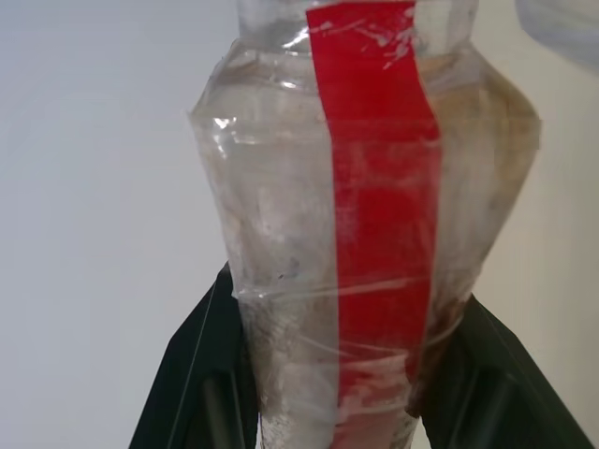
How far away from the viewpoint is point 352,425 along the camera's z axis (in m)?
0.068

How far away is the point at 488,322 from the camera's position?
69 millimetres

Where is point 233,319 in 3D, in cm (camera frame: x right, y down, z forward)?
(-1.2, 1.6, 6.6)

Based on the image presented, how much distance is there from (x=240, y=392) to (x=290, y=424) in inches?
0.58

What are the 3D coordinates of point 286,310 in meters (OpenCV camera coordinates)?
(-0.002, 0.014, 0.064)

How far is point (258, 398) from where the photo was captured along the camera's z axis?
2.87 inches

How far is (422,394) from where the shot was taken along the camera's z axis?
0.232ft

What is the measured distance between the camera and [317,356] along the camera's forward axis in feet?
0.210

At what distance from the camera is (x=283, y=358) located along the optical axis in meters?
0.068

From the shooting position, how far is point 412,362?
0.063 m

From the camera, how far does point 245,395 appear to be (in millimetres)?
66

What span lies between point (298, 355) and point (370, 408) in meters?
0.016

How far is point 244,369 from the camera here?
0.065 m

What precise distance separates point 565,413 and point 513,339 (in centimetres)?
1.4

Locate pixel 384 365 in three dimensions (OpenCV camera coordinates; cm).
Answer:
(1.4, 2.2, 6.1)

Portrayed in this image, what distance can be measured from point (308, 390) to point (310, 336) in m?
0.012

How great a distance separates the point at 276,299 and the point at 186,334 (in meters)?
0.017
